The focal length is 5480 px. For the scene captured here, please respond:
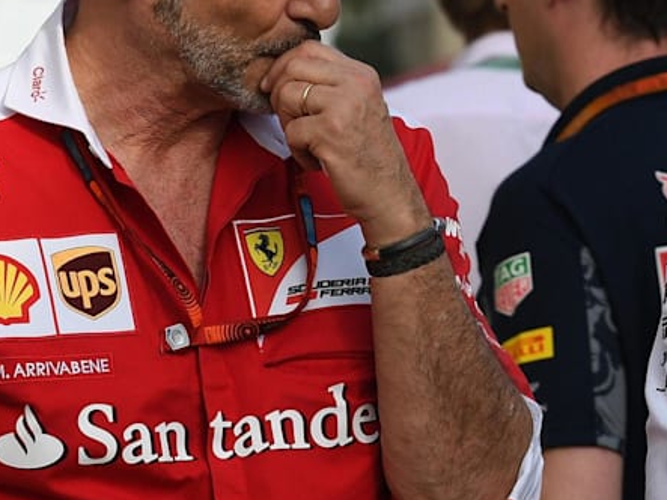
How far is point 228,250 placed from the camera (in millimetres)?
6054

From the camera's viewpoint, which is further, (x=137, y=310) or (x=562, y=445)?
(x=562, y=445)

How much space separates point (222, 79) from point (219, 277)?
0.80ft

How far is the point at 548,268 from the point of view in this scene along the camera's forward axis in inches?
312

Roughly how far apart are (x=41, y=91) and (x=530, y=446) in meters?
0.75

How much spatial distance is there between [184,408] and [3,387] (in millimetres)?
220

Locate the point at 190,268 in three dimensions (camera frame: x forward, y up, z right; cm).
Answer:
(601, -2, -16)

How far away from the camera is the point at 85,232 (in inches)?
233

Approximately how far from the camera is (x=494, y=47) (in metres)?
10.9

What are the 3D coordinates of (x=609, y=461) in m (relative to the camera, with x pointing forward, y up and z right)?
(7.78, -0.30, 0.39)

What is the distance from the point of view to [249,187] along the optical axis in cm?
614

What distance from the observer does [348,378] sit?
20.1 feet

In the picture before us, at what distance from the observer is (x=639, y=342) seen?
7.91m

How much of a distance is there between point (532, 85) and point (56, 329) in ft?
10.3

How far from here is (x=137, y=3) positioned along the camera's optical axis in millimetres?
5977

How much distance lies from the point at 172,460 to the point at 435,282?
0.34m

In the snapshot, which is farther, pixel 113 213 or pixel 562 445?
pixel 562 445

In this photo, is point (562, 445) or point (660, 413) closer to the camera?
point (660, 413)

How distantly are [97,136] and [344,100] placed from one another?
348 mm

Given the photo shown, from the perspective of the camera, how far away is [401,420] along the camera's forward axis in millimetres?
5969

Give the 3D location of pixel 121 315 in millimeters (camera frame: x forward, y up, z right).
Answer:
(5890, -70, -227)
